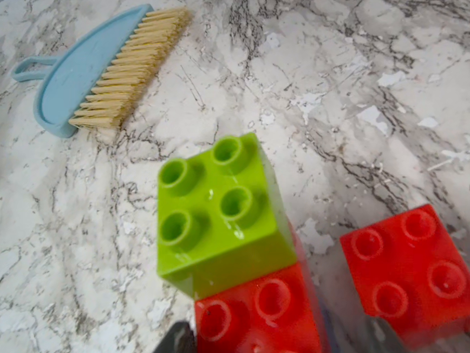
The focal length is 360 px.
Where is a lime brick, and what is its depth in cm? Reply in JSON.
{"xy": [224, 230], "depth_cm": 8.8}
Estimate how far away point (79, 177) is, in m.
0.210
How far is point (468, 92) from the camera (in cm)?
16.0
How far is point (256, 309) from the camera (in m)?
0.088
